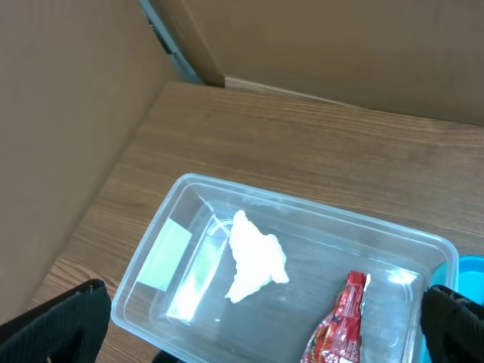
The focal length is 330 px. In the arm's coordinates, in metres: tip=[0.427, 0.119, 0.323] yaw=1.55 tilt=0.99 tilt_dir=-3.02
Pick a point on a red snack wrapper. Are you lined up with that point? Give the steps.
Red snack wrapper: at (334, 343)
Spot straight below the gripper: (324, 349)
Error right in the image ~ 0.011 m
Error up in the image ~ 0.006 m
Image right, in the arm's axes = (cos(yaw), sin(yaw)) = (cos(1.55), sin(1.55)) = (0.021, 1.000)
Image up, in the arm's axes = (-sin(yaw), cos(yaw)) = (-1.000, 0.021)
Move = error right * image right + error up * image up = 0.011 * (0.021, 1.000) + 0.006 * (-1.000, 0.021) = (-0.006, 0.011) m
Target = tip + move = (0.427, 0.119) + (-0.006, 0.011) = (0.421, 0.130) m
Distance to move = sqrt((-0.006)**2 + 0.011**2) = 0.013 m
Lined up (within 0.02 m)? 0.013 < 0.02, so yes
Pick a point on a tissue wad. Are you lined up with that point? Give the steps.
Tissue wad: at (258, 255)
Spot straight below the gripper: (324, 349)
Error right in the image ~ -0.068 m
Error up in the image ~ 0.100 m
Image right, in the arm's axes = (cos(yaw), sin(yaw)) = (cos(1.55), sin(1.55)) = (0.021, 1.000)
Image up, in the arm's axes = (-sin(yaw), cos(yaw)) = (-1.000, 0.021)
Move = error right * image right + error up * image up = -0.068 * (0.021, 1.000) + 0.100 * (-1.000, 0.021) = (-0.101, -0.066) m
Target = tip + move = (0.427, 0.119) + (-0.101, -0.066) = (0.326, 0.053) m
Distance to move = sqrt((-0.101)**2 + (-0.066)**2) = 0.121 m
Lined up (within 0.02 m)? 0.121 >= 0.02, so no
